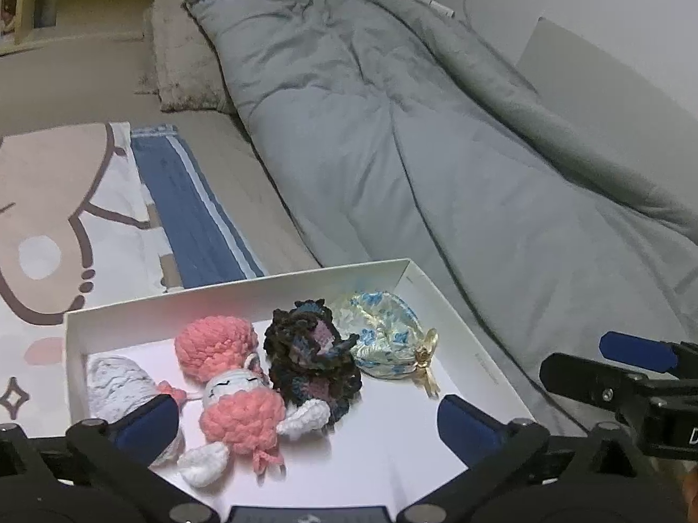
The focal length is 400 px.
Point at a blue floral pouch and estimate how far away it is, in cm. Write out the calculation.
Pixel: (384, 333)
Opposite edges: (342, 299), (439, 387)
Apparent span = √((439 - 342)² + (387 - 299)²) = 131 px
Physical span ≈ 11.6 cm
Distance = focal length × physical span / apparent span = 400 × 11.6 / 131 = 35.4 cm
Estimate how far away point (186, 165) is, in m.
0.476
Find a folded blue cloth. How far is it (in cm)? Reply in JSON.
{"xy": [192, 210], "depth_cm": 42.0}
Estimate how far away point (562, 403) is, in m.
0.274
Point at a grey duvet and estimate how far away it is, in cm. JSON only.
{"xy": [442, 131], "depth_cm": 43.5}
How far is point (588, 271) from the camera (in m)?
0.311
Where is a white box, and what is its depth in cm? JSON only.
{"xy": [469, 338], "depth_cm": 33.5}
